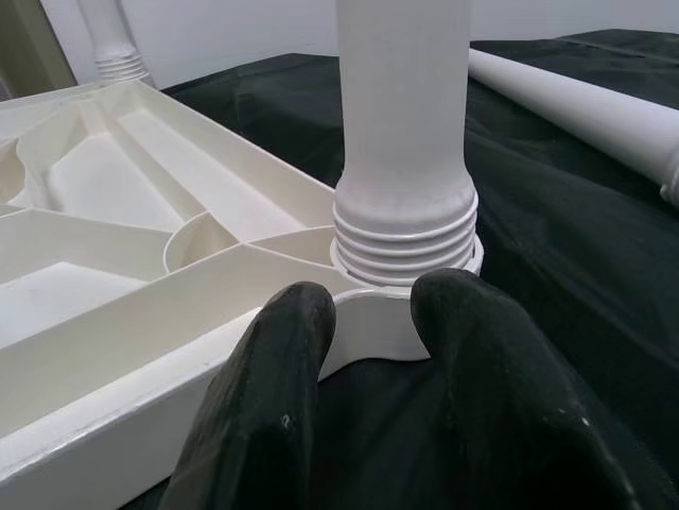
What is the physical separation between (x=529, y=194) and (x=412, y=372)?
0.12 metres

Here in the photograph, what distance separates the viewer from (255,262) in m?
0.15

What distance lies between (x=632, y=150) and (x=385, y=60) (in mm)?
203

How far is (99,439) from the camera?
0.319ft

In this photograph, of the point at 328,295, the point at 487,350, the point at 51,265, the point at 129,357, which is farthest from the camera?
the point at 51,265

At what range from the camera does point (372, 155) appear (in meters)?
0.12

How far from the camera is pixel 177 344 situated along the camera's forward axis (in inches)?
5.79

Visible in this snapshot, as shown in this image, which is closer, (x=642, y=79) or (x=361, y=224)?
(x=361, y=224)

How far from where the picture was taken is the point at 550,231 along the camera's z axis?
0.603 ft

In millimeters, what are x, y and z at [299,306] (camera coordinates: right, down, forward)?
(-8, 11, 82)

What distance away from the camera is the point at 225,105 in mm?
375

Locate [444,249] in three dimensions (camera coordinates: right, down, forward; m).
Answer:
(0.031, 0.000, 0.126)

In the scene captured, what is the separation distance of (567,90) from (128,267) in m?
0.31

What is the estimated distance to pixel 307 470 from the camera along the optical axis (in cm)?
6.3

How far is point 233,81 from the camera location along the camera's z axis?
43.4 cm

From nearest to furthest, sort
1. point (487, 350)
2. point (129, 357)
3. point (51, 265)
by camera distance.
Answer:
1. point (487, 350)
2. point (129, 357)
3. point (51, 265)

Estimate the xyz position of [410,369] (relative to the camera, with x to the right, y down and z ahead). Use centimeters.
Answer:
(2.3, 3.8, 13.7)

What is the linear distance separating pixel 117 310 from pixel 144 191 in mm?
141

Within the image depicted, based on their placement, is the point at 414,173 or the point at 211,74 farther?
the point at 211,74

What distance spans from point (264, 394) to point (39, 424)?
10.3 centimetres

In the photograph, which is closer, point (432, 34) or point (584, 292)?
point (432, 34)

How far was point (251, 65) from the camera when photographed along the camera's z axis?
484 mm

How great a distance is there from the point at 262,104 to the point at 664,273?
295mm
